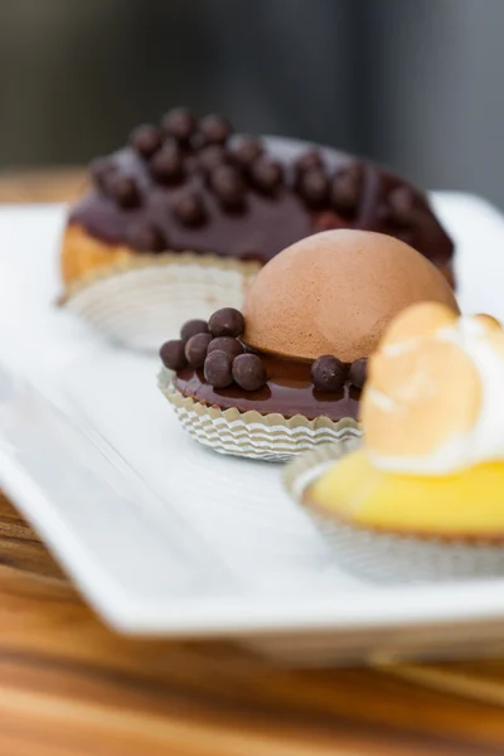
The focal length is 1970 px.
range the cocoa dusted dome at (337, 295) to the pleated paper liner at (253, 429) (millimetres): 32
camera proximity the cocoa dusted dome at (337, 295) vs the chocolate eclair at (217, 222): cocoa dusted dome
the pleated paper liner at (253, 429) depth from viewpoint (millimetres): 404
